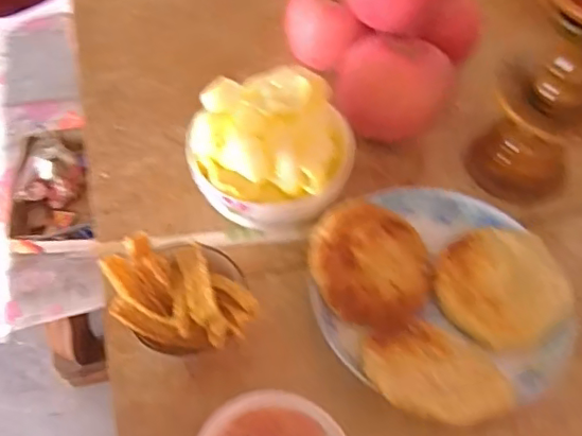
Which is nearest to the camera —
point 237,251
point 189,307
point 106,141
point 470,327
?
point 189,307

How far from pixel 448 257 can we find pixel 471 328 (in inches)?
2.30

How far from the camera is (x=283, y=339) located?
1.486 feet

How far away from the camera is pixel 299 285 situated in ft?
1.575

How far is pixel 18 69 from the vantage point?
3.894ft

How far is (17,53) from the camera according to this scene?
1.219m

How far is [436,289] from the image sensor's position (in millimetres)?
460

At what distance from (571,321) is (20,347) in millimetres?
1181

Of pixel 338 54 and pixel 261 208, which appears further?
pixel 338 54

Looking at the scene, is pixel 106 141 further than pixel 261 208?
Yes

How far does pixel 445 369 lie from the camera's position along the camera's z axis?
411 millimetres

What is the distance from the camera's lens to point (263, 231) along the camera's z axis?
0.491 metres

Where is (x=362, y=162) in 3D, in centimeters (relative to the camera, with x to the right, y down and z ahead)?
(6.0, -4.9, 55.6)

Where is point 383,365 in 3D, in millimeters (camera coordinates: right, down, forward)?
(57, 95, 408)

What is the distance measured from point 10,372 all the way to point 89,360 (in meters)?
0.224

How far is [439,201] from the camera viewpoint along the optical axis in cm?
49.2

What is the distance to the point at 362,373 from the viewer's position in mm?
408

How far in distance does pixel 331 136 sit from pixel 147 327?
8.07 inches

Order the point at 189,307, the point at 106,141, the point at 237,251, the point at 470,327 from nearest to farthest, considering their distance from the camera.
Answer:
1. the point at 189,307
2. the point at 470,327
3. the point at 237,251
4. the point at 106,141

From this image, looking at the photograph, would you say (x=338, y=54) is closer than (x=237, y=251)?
No

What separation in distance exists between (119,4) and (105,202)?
268 millimetres

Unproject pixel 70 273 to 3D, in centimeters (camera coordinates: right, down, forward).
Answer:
(-36.9, 9.1, 97.6)

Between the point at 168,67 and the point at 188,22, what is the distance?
2.46 inches
